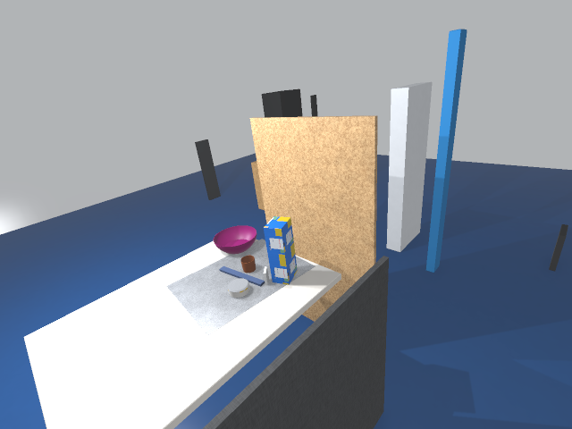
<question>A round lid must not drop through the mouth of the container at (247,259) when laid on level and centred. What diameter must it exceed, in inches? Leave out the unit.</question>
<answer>2.3</answer>
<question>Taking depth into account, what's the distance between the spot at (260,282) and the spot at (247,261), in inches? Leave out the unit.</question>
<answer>6.4</answer>
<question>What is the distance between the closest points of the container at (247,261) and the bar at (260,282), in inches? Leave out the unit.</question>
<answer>0.6</answer>
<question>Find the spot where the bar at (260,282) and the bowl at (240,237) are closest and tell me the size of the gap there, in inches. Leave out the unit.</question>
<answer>3.3</answer>
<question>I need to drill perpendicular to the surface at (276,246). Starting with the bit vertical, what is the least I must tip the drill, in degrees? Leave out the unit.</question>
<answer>90</answer>
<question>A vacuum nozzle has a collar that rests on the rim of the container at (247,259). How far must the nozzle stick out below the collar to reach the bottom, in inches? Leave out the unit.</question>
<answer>1.9</answer>
